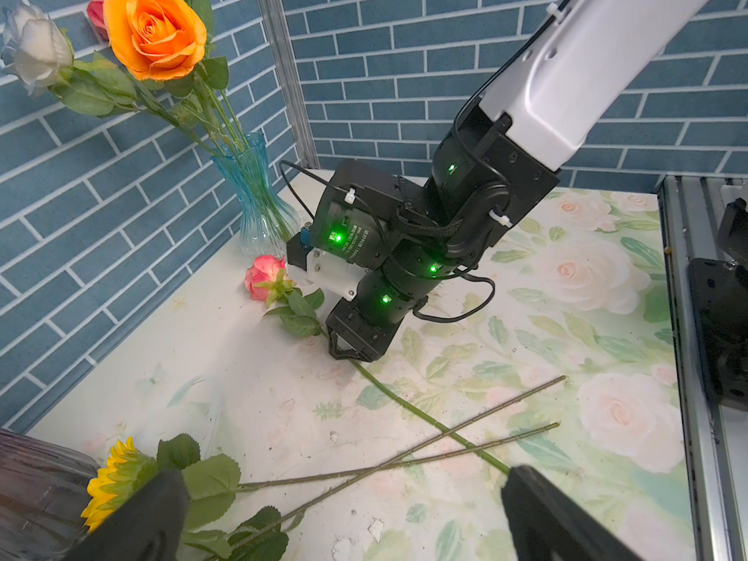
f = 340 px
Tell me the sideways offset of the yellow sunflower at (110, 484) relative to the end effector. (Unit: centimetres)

21.8 centimetres left

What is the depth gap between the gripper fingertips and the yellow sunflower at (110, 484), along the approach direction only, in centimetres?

13.9 centimetres

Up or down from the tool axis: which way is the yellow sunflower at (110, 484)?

down

